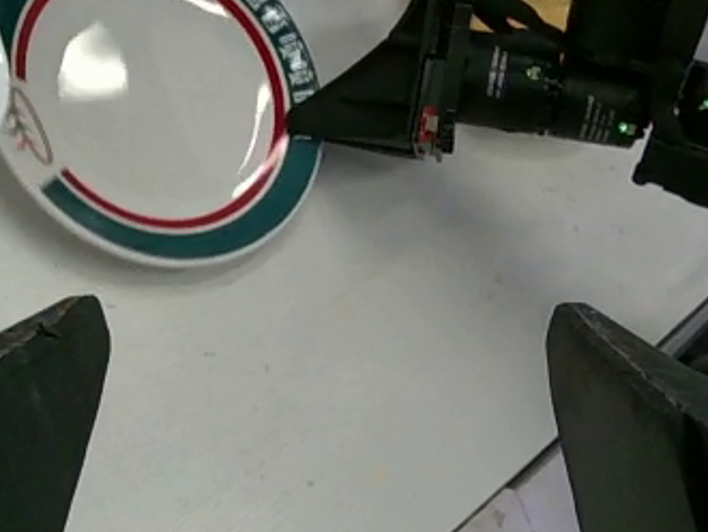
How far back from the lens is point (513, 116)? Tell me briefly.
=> Around 479 millimeters.
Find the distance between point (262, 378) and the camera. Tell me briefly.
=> Depth: 460 millimeters.
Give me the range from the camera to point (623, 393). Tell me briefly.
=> Estimated at 109 millimeters.
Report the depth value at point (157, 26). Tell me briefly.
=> I'd estimate 500 millimeters.
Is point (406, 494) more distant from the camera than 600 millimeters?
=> no
